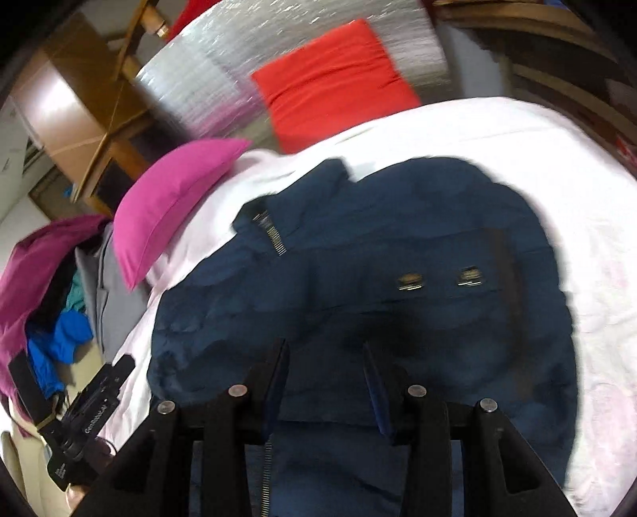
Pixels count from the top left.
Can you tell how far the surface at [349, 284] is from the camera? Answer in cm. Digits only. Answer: 17.4
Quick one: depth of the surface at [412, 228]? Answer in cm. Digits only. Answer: 19.7
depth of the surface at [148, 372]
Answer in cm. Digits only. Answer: 25.6
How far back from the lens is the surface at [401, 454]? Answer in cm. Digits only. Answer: 11.6
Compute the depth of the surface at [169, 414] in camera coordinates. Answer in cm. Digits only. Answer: 6.1
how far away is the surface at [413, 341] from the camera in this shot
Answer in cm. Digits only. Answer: 13.7
